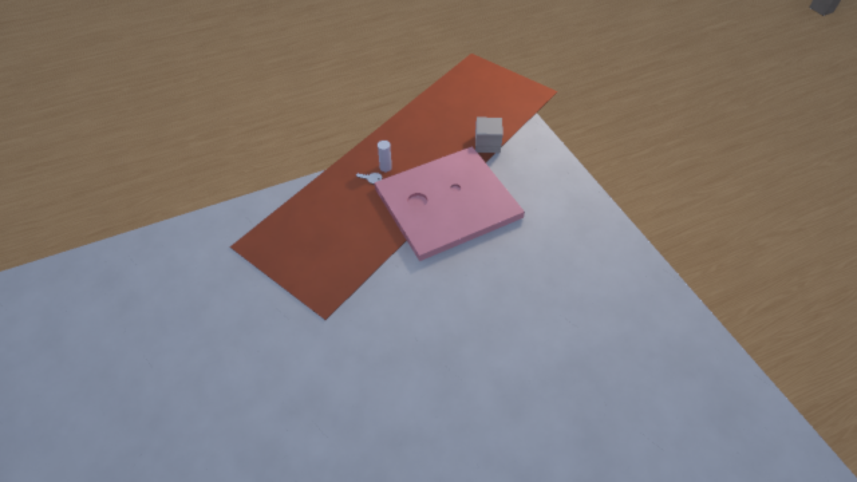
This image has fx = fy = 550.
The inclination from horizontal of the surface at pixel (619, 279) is 0°.
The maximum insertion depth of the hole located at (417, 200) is 7 mm.
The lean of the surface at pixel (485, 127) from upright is 87°.
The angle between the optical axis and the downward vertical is 37°.
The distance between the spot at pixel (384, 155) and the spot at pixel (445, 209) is 141 mm.
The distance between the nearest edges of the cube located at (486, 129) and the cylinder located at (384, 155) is 150 mm.
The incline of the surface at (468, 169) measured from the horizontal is 0°.
